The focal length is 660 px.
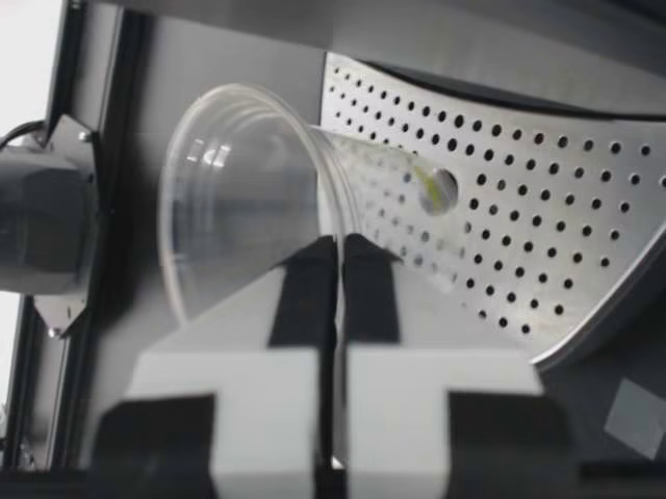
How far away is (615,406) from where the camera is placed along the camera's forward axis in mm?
221

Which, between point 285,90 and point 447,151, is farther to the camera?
point 285,90

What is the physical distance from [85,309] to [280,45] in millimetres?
321

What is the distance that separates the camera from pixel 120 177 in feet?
1.945

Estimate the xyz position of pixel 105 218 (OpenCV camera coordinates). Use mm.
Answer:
(-193, -35, 570)

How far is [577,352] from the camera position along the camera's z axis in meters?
0.208

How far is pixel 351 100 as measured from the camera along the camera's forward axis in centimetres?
28.1

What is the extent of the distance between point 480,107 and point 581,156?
0.044 meters

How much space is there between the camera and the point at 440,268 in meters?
0.232

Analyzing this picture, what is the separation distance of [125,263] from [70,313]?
84mm

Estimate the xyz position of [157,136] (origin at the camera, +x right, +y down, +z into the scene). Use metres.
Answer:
(-0.139, -0.099, 0.534)

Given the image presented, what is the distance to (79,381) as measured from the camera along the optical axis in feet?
2.131

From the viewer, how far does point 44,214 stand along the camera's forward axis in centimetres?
56.3

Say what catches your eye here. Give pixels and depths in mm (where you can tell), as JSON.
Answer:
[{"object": "tray", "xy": [541, 239], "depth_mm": 212}, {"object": "cup", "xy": [251, 199]}]

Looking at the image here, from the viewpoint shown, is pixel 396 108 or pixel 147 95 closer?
pixel 396 108

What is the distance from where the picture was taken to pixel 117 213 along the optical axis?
592mm

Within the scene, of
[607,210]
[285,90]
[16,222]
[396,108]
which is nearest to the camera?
[607,210]

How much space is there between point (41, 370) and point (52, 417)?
0.325 feet
